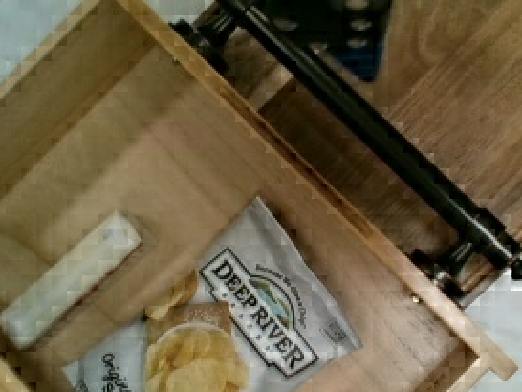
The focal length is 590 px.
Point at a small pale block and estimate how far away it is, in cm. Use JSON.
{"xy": [69, 282], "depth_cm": 41.9}
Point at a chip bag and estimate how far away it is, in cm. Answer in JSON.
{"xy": [217, 352], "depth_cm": 39.9}
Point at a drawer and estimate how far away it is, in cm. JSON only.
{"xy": [44, 180], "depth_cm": 46.2}
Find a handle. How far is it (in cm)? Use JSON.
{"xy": [377, 144], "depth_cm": 38.9}
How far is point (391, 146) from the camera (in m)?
0.387
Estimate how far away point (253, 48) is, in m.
0.475
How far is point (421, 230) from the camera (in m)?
0.451
